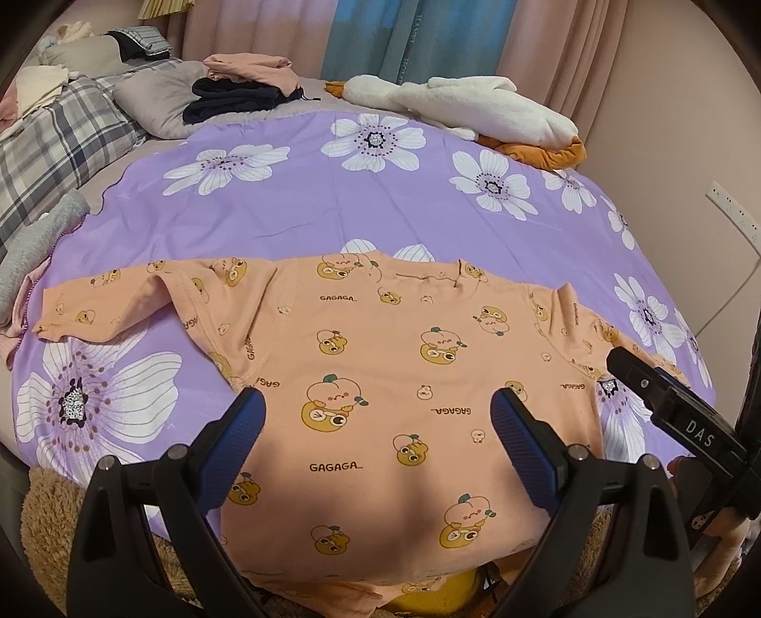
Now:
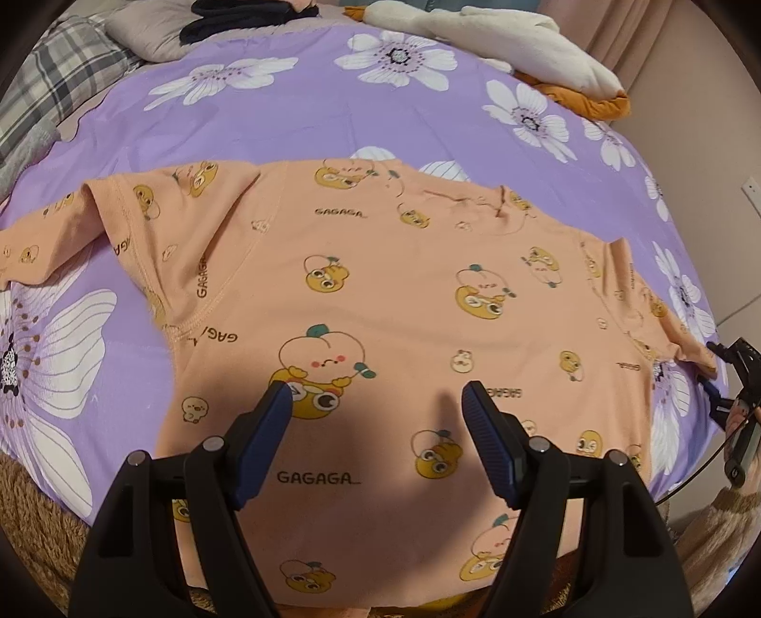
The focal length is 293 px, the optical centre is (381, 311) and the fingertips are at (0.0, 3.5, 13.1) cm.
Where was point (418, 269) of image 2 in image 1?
[393, 335]
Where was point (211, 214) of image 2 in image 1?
[250, 302]
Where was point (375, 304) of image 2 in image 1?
[365, 360]
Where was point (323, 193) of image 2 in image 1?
[324, 283]
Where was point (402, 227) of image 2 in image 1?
[381, 306]
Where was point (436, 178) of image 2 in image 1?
[406, 262]
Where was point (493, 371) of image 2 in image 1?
[448, 397]
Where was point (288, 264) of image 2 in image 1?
[306, 336]
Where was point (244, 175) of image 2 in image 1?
[267, 270]
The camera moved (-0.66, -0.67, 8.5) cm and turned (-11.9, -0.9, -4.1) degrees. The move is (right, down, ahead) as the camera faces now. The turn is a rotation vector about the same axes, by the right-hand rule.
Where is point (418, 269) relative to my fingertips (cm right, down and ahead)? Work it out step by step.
Same point in image 1: (393, 335)
Lens distortion: small
Without the rotation = (393, 335) rotated by (11.9, 0.9, 4.1) degrees = (398, 275)
Disparity in x = 398 - 418 = -20 px
Pixels from centre = 398 - 381 = 17 px
Depth = (focal length * move right - pixels from centre * move ahead) / disparity = (293 * (-0.66) - 17 * 8.5) / (-20) = (-193.38 - 144.5) / (-20) = -337.88 / (-20) = 16.9 cm
Right of the camera = (x - centre x) * depth / focal length = (418 - 381) * 16.9 / 293 = 2.1 cm
Down from the camera = (y - centre y) * depth / focal length = (269 - 311) * 16.9 / 293 = -2.4 cm
From the fingertips = (right, down, depth) - fingertips = (2.1, -2.4, 16.9) - (0.0, 3.5, 13.1) = (2.1, -5.9, 3.8) cm
Between the fingers? no
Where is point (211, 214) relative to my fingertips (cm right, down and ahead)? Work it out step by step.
Same point in image 1: (250, 302)
Lens distortion: too large to triangulate
Depth by eye ~ 14.7 cm
Right of the camera ~ -10.1 cm
Down from the camera ~ -5.8 cm
From the fingertips = (right, down, depth) - fingertips = (-10.1, -5.8, 14.7) - (0.0, 3.5, 13.1) = (-10.1, -9.3, 1.6) cm
Between the fingers? no
